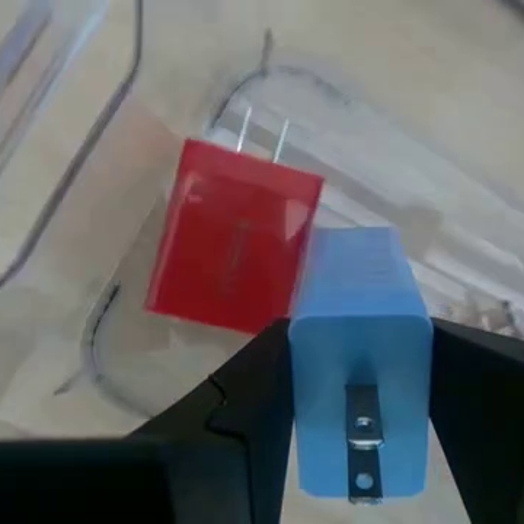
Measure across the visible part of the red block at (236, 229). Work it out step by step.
Real span ≈ 5.3 cm
Edges: (212, 324), (255, 157)
Span in the image = √((255 − 212)² + (324 − 157)²) = 172 px
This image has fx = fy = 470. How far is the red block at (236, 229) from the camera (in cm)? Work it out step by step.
Distance = focal length × real span / span in the image = 470 × 5.3 / 172 = 14.5 cm
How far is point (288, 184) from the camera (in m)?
0.15
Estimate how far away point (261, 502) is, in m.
0.07
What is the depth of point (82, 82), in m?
0.17
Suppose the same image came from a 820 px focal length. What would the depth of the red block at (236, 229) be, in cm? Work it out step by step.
Distance = focal length × real span / span in the image = 820 × 5.3 / 172 = 25.3 cm
